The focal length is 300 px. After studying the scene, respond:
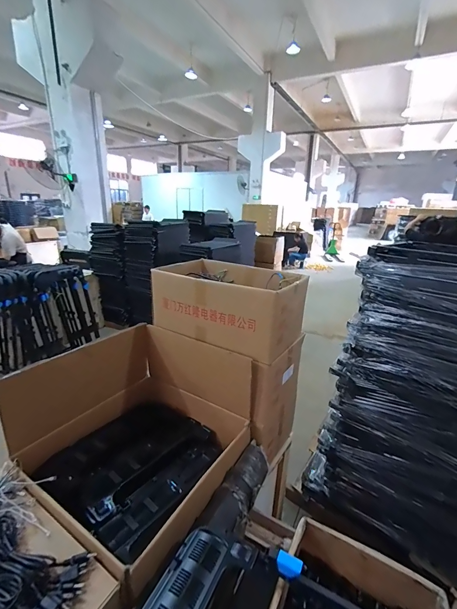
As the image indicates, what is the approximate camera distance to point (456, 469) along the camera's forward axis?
1.217 m

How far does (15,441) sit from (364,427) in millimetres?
1428

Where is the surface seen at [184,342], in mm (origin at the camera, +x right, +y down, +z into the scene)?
(-176, 152, 1189)

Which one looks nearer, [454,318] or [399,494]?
[454,318]

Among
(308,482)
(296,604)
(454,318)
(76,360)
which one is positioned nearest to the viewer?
(296,604)

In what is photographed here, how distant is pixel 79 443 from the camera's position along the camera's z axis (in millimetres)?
1041

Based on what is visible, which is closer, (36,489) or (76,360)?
(36,489)

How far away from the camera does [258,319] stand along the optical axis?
3.229 ft

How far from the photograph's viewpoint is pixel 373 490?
1.567 meters

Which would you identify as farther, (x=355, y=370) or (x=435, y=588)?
(x=355, y=370)

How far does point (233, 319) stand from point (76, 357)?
56.1 cm

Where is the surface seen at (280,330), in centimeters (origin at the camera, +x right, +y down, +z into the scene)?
(18.6, 9.3, 105.3)

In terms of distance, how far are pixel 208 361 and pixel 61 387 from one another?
1.703 ft

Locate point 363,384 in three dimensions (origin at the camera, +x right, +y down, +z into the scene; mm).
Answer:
(607, 359, 1334)

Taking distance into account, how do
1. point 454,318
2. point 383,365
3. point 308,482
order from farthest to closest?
1. point 308,482
2. point 383,365
3. point 454,318

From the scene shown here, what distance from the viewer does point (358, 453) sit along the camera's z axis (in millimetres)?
1460

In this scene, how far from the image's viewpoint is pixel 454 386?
116.3 centimetres

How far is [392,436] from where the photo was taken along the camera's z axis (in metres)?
1.371

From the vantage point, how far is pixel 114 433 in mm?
1067

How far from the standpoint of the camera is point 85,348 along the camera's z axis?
3.424 ft

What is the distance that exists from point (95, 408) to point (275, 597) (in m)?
0.825

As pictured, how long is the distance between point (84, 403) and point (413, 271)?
55.25 inches

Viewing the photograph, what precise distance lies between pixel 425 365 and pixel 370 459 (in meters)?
0.562
